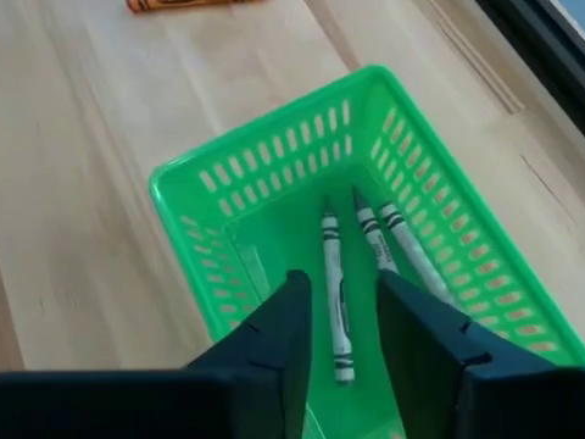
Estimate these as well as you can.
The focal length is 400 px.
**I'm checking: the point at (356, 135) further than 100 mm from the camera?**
yes

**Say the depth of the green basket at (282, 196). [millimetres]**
210 mm

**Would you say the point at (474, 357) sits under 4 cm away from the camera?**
no

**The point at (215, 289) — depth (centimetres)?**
15.4 cm

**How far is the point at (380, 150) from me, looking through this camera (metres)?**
0.198 m

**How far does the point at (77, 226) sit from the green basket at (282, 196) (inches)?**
4.5 in

